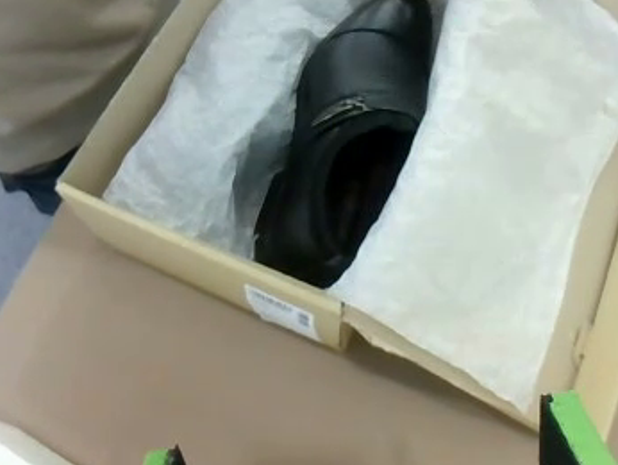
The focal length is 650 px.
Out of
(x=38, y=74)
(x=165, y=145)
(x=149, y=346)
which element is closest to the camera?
(x=165, y=145)

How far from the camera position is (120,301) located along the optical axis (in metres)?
0.513

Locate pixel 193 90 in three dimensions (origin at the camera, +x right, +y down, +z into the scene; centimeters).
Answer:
(-8.7, -10.8, 47.8)

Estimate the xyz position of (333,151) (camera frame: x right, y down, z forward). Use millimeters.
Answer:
(17, -57, 453)

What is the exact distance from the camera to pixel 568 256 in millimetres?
476

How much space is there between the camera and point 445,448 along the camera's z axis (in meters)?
0.462

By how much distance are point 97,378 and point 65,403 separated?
3.5cm

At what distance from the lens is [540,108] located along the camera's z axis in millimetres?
474

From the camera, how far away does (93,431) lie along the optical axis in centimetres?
47.6

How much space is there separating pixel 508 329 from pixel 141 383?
280 mm

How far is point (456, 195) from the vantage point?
1.400 ft

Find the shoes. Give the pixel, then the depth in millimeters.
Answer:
(347, 138), 457 millimeters

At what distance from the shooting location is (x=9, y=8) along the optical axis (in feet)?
1.782

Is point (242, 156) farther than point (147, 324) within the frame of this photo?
No

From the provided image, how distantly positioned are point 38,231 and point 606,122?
1.401 m

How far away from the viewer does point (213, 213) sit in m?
0.452

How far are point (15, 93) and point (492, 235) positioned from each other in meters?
0.500

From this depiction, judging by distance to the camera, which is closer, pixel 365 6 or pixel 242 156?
pixel 242 156
